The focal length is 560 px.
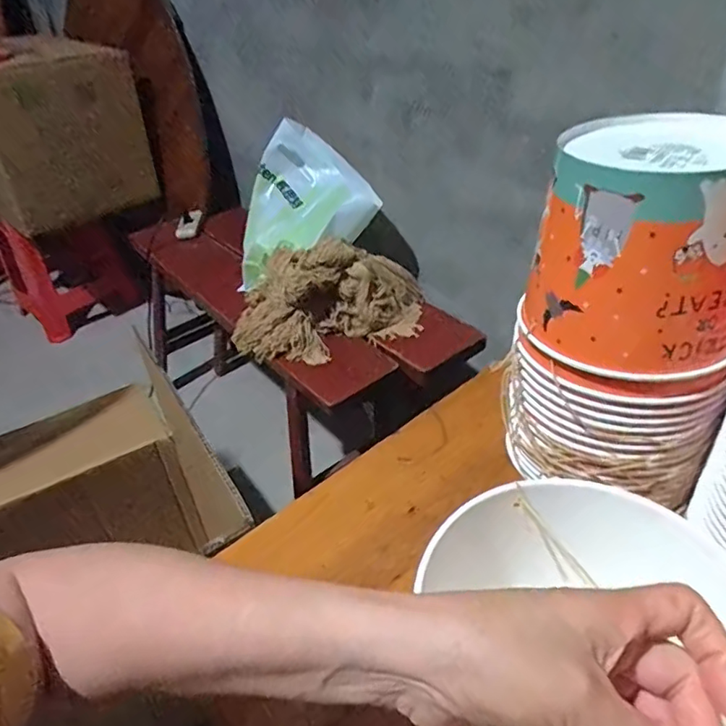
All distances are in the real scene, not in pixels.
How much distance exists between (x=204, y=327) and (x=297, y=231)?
2.091ft

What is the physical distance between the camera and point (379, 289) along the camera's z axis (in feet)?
3.417

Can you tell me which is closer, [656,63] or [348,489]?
[348,489]

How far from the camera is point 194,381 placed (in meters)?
1.805

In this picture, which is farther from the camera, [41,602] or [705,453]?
[705,453]

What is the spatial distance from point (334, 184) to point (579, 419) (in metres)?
0.905

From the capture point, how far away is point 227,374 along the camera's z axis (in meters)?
1.816

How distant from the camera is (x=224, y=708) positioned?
634 millimetres

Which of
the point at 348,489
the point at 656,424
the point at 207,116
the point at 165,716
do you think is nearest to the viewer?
the point at 656,424

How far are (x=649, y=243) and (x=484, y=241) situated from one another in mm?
909

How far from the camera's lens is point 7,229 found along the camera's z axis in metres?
1.908

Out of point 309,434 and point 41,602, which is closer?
point 41,602

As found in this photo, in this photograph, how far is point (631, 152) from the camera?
1.216ft

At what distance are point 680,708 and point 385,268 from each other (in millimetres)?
908

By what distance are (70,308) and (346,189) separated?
1522 mm

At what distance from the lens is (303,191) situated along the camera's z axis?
1.213 metres

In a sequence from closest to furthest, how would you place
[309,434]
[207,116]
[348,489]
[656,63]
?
[348,489]
[656,63]
[309,434]
[207,116]

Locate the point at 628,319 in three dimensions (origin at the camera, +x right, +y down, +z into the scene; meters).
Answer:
(0.172, -0.028, 0.362)

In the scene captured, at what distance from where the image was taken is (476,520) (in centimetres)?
32.5

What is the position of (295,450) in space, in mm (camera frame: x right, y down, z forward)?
(-137, 179, 1136)

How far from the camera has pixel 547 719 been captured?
195 millimetres

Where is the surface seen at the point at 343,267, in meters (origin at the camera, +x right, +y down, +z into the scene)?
(-0.036, -0.175, 1.017)

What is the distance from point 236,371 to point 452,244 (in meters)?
0.872
